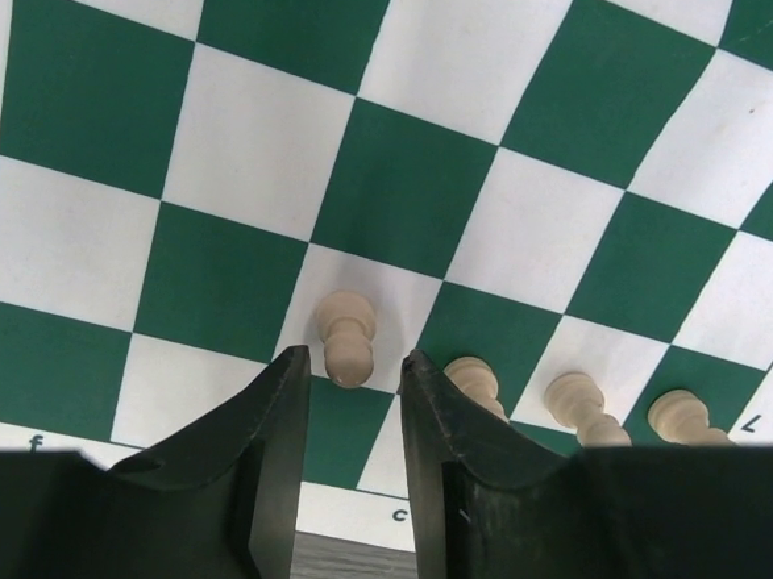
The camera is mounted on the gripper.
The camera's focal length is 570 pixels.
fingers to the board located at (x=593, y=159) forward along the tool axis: 3.5 centimeters
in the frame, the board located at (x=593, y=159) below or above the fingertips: above
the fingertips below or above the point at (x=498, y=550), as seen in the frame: above
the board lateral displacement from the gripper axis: right 6.1 centimeters
